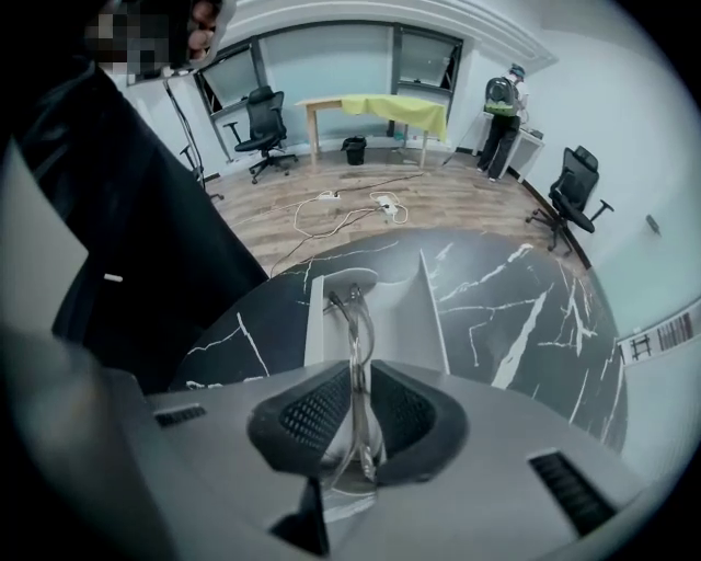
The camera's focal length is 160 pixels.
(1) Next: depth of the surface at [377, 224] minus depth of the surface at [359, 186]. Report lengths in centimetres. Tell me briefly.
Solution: Roughly -26 cm.
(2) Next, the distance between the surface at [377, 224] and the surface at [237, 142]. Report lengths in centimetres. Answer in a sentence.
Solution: It's about 263 cm.
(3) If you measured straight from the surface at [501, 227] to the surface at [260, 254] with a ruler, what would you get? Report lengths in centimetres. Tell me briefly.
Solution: Roughly 209 cm in a straight line.
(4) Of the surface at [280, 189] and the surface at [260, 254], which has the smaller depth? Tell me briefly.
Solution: The surface at [260, 254], I think.
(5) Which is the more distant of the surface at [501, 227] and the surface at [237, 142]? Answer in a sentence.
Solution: That would be the surface at [237, 142].
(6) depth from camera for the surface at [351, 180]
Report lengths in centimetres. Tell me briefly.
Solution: Depth: 154 cm.
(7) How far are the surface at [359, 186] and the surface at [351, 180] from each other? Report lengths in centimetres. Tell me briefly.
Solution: Approximately 16 cm.
